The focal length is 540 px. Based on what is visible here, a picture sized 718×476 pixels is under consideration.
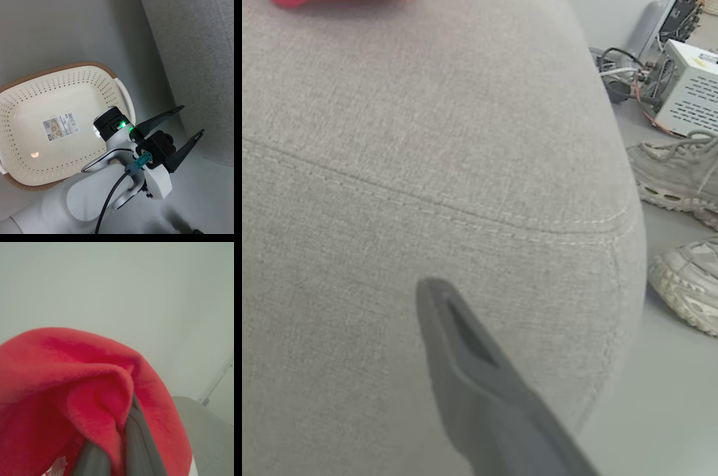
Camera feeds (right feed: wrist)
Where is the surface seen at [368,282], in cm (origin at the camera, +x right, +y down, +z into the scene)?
(-4.7, 1.9, 22.8)

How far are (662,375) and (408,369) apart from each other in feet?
1.80

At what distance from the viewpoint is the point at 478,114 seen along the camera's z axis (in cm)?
27.1

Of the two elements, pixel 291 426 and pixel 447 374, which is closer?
pixel 447 374

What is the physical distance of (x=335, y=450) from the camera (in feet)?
0.88

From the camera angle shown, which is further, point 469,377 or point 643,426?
point 643,426

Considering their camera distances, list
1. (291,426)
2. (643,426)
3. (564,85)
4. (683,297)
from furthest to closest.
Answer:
(683,297), (643,426), (564,85), (291,426)

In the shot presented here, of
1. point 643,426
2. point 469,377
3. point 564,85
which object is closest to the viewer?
point 469,377

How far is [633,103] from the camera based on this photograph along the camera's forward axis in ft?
4.93

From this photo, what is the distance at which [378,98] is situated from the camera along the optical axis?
0.25m

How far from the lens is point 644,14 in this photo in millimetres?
1560

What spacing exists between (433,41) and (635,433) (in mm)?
491

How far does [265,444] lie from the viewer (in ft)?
0.88

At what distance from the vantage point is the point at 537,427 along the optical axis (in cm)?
7.9

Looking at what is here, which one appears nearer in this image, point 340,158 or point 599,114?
point 340,158

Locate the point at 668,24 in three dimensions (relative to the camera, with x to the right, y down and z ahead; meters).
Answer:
(0.580, -0.676, 1.933)

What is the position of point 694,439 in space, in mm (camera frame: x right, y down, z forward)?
(226, 219, 653)

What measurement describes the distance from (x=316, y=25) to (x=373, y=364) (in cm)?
17.6

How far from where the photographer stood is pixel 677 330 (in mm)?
807

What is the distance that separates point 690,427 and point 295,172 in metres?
0.59

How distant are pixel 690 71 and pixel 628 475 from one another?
1016 mm

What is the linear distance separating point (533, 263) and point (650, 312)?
1.995 feet

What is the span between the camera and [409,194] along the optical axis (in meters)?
0.23
